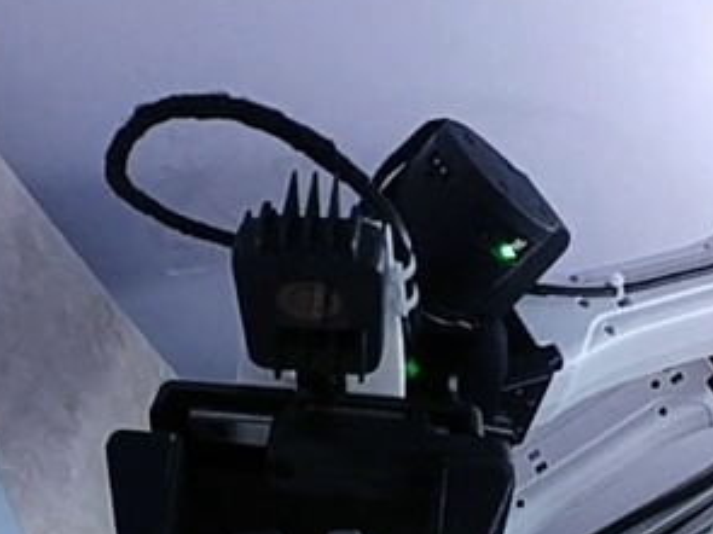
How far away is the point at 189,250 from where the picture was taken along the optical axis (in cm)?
72.2

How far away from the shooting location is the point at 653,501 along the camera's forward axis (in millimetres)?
820

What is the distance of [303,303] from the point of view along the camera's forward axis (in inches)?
7.95

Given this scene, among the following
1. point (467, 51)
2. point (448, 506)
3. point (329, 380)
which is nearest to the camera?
point (448, 506)

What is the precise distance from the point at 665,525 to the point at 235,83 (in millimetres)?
594

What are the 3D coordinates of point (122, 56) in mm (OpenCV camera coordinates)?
(-190, -176, 673)

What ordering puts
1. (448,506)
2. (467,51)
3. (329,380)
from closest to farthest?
(448,506) → (329,380) → (467,51)

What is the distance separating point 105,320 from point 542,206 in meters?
0.400

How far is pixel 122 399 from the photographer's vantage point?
22.34 inches

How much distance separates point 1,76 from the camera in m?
0.669

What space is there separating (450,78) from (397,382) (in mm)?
479

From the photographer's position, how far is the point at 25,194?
24.72 inches

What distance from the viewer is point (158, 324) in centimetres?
73.8

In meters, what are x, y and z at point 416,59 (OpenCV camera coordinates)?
(0.050, -0.170, 0.686)

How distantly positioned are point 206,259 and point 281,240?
0.548 meters

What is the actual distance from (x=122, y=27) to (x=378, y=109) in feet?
0.725

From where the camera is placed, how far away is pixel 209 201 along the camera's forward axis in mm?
723

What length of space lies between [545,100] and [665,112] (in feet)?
0.361

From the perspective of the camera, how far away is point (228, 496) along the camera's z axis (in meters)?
0.237

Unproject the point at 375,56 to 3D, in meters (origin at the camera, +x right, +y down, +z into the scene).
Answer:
(0.016, -0.172, 0.684)

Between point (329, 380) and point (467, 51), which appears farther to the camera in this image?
point (467, 51)

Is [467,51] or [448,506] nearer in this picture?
[448,506]
